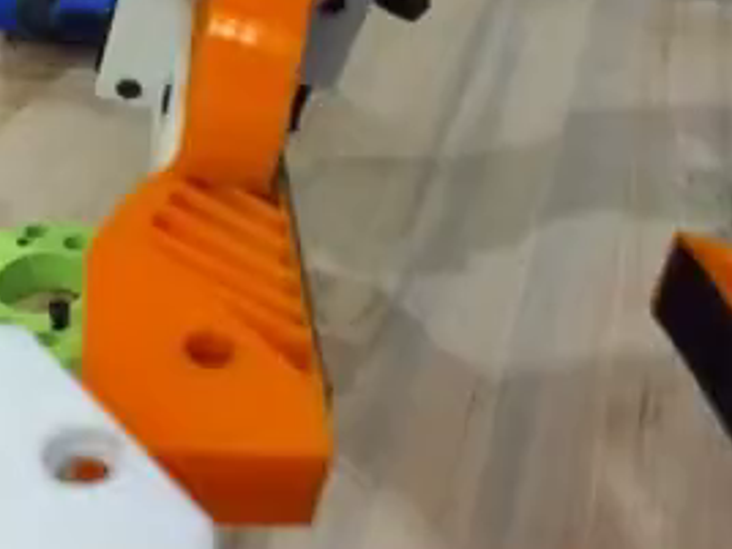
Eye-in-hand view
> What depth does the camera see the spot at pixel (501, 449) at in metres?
0.384 m.
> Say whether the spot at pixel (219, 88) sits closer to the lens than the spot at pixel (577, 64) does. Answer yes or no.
Yes.
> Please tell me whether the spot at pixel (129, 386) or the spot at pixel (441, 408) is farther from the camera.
The spot at pixel (441, 408).
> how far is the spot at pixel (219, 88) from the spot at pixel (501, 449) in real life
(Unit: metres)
0.238 m.
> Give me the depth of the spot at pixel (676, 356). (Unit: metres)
0.437 m.
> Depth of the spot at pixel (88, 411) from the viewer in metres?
0.135 m.
